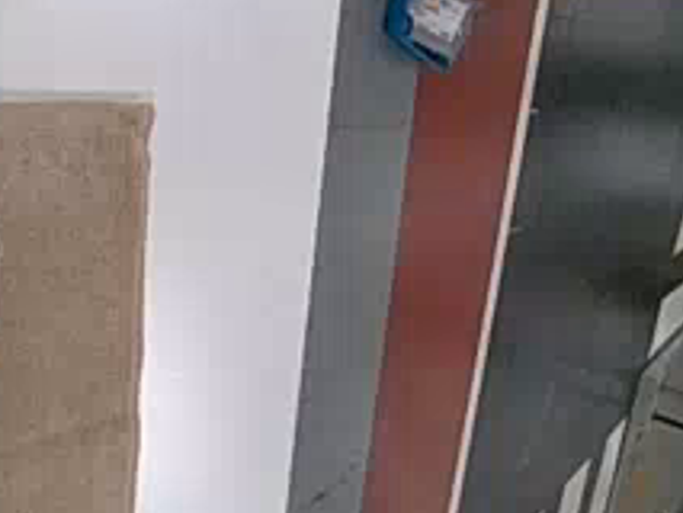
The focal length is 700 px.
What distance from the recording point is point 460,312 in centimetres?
295.4

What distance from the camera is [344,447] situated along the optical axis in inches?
95.66

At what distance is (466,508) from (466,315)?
3.905ft

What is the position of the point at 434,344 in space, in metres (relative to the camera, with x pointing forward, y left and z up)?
(2.834, -0.348, -0.344)

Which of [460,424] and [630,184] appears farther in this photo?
[630,184]

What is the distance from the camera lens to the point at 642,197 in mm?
4988

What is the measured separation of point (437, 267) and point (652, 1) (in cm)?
238.4

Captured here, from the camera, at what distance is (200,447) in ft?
1.711

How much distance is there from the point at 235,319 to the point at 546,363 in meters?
3.860

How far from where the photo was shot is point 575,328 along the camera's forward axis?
4.457 m

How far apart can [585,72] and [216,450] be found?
10.918 feet

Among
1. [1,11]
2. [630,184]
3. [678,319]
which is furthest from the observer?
[678,319]

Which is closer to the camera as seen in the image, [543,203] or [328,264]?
[328,264]

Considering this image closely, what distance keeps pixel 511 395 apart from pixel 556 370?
0.686 meters

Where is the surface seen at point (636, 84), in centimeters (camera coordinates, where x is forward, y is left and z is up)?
(419.1, -162.4, 96.9)

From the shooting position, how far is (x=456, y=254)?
2797 millimetres

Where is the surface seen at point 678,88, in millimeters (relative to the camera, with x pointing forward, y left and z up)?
(5030, -2207, 1132)

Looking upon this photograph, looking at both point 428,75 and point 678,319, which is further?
point 678,319

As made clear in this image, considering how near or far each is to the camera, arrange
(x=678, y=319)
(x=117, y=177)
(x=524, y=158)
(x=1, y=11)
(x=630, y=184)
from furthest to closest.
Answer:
(x=678, y=319) → (x=630, y=184) → (x=524, y=158) → (x=117, y=177) → (x=1, y=11)

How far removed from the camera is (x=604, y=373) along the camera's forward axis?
17.664ft

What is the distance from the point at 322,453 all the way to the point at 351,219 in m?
0.792

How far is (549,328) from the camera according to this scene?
402.2cm

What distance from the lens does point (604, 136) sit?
3965 millimetres
